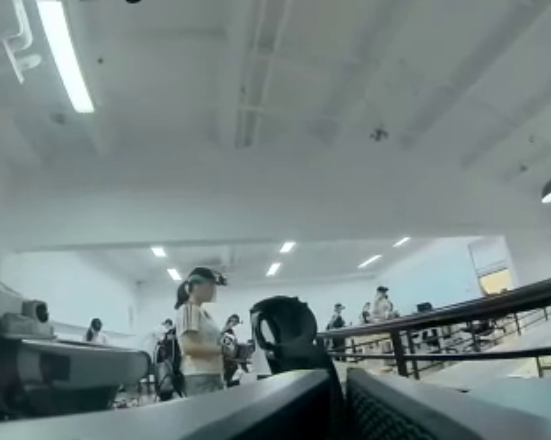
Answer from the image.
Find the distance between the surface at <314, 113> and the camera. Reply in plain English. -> The surface at <314, 113> sits 323.6 cm from the camera.
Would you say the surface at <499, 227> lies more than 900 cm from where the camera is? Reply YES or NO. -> NO
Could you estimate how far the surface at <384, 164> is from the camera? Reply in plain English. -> From the lens, the surface at <384, 164> is about 376.4 cm away.
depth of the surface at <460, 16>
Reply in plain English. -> The range from the camera to the surface at <460, 16> is 192.1 cm.
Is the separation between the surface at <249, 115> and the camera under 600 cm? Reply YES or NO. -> YES
